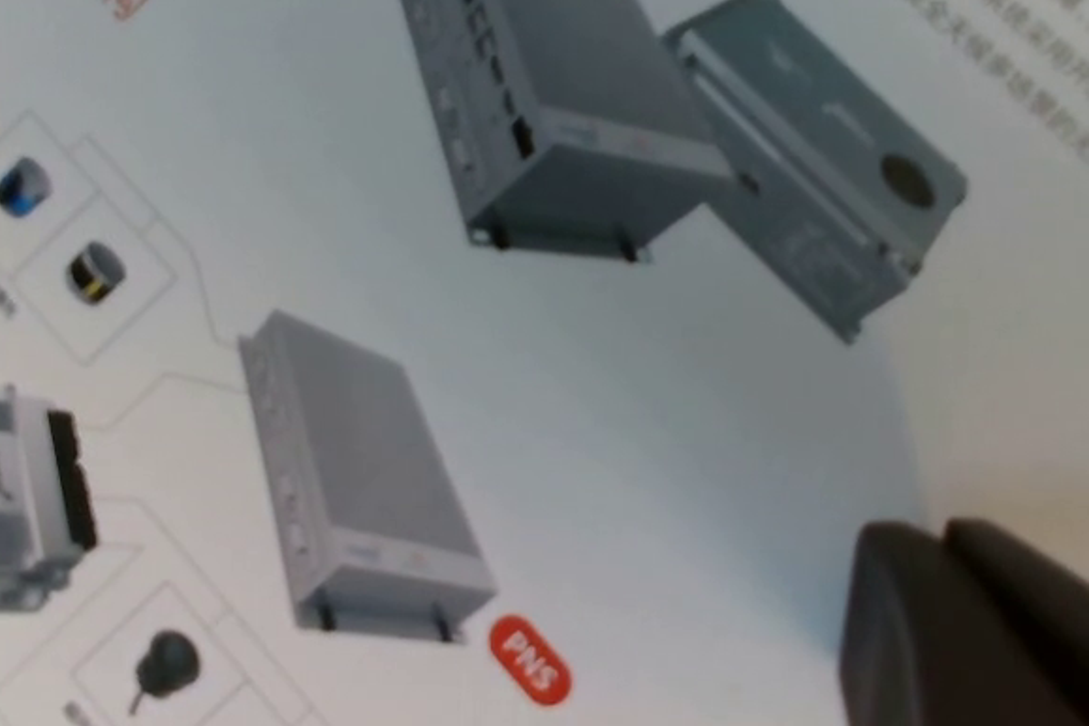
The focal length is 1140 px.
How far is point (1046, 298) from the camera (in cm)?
13.3
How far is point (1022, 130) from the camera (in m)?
0.136
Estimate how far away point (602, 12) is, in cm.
14.4
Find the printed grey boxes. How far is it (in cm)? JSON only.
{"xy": [544, 74], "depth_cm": 13.8}
